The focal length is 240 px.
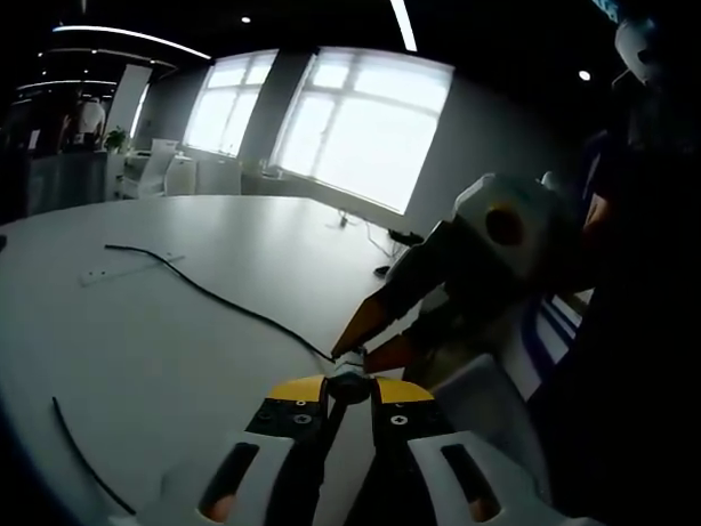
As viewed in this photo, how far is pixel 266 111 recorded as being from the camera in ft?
8.960

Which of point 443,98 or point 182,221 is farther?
point 443,98

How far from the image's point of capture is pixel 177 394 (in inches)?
8.50

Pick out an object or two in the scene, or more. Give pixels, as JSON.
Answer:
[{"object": "cable gland", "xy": [347, 387]}]

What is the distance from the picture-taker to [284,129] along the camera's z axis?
2.732 meters

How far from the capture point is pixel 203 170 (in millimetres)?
1524

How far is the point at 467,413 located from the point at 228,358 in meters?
0.351

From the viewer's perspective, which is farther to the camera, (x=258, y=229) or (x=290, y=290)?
(x=258, y=229)

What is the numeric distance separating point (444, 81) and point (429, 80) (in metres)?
0.167

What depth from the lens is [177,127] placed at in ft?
11.278

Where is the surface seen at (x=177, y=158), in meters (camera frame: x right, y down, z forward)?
(-2.474, -1.534, 2.578)

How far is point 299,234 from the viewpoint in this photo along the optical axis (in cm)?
102.7

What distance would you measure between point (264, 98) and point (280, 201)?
91.15 inches

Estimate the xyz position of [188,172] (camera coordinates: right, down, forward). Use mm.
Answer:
(-2345, -1335, 2775)

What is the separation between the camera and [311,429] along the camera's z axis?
66mm

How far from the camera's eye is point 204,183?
155.7 cm

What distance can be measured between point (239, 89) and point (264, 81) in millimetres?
615

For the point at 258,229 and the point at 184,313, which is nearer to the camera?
the point at 184,313
